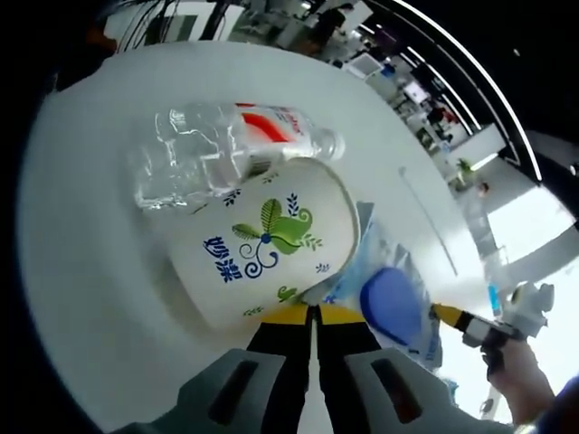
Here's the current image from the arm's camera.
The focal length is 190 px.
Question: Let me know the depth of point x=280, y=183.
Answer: 8.1cm

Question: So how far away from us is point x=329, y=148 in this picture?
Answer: 16.2cm

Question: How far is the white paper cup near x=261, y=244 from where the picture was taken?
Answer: 6.7cm

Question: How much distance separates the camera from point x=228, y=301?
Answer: 5.9cm

